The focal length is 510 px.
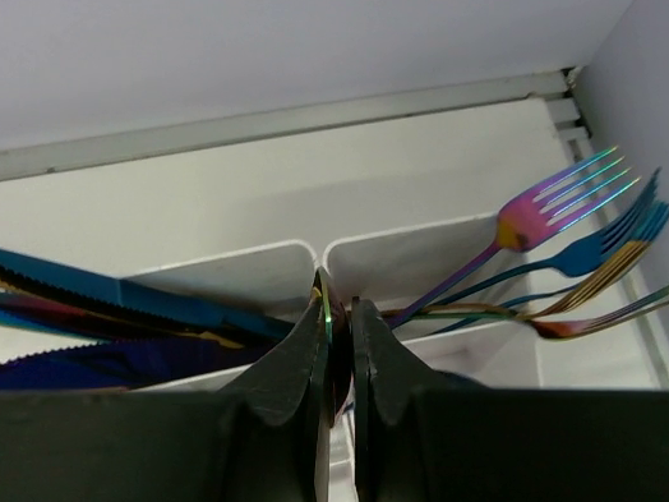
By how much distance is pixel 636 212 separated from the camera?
0.191m

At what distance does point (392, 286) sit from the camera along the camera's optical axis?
29.9cm

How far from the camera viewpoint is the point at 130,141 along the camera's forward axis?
1.324 ft

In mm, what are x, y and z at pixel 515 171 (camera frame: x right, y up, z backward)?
(142, 62, -391)

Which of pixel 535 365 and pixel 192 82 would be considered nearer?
pixel 535 365

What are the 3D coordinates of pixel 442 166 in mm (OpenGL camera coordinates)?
(84, 66, -390)

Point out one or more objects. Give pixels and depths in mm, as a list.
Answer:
- tray (244,273): 246 mm

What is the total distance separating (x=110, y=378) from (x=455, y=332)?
15.1 centimetres

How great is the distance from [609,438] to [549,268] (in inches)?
8.17

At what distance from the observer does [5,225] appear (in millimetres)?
366

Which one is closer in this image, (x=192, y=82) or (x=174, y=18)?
(x=174, y=18)

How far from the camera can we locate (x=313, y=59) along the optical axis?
37.0cm

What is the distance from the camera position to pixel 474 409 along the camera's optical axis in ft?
0.111

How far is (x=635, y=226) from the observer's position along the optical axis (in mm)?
193

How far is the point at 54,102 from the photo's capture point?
0.362 metres

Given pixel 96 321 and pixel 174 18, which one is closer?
pixel 96 321

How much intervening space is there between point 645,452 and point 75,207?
40.3 cm

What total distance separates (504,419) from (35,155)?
1.473 feet
